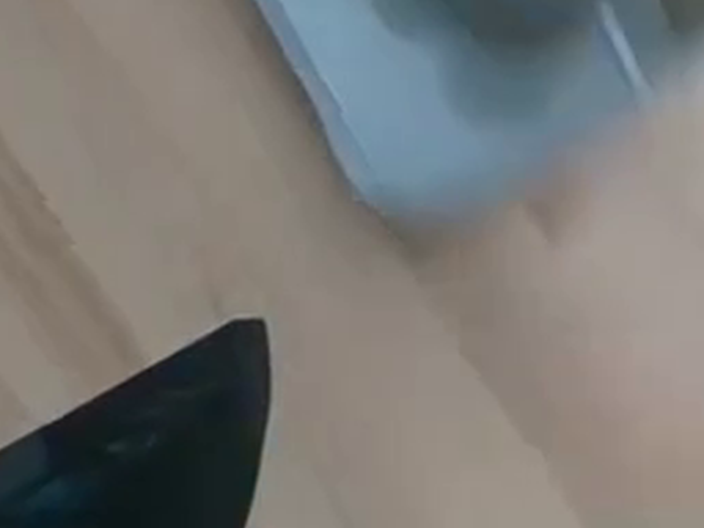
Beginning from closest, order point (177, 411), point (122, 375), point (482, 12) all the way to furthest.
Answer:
point (177, 411) → point (482, 12) → point (122, 375)

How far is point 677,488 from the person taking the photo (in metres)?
0.309

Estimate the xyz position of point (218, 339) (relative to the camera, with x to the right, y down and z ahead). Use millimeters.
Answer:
(-14, 8, 100)

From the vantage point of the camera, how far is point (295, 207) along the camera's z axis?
33.0 cm

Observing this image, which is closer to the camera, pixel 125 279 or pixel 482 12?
pixel 482 12

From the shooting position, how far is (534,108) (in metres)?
0.317

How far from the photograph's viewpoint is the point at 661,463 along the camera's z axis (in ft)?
1.016

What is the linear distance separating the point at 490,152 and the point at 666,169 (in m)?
0.065

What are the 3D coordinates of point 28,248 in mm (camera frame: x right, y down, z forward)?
(-116, -6, 341)

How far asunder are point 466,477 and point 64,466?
0.262 meters

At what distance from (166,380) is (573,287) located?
24.8cm

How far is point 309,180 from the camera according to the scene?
0.329m

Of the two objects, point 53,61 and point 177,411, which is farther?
point 53,61

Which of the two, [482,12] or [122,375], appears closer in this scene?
[482,12]

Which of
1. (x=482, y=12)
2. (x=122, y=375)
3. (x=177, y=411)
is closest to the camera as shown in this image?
(x=177, y=411)

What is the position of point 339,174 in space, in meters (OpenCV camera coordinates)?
(-0.004, -0.033, 0.328)

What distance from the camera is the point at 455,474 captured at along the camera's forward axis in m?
0.319

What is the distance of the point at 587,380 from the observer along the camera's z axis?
314mm

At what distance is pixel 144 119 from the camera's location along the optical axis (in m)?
0.338

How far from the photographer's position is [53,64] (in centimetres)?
34.3

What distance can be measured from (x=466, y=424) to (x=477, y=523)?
0.113ft

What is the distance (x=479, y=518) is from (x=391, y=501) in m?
0.032

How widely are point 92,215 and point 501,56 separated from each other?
16.0cm
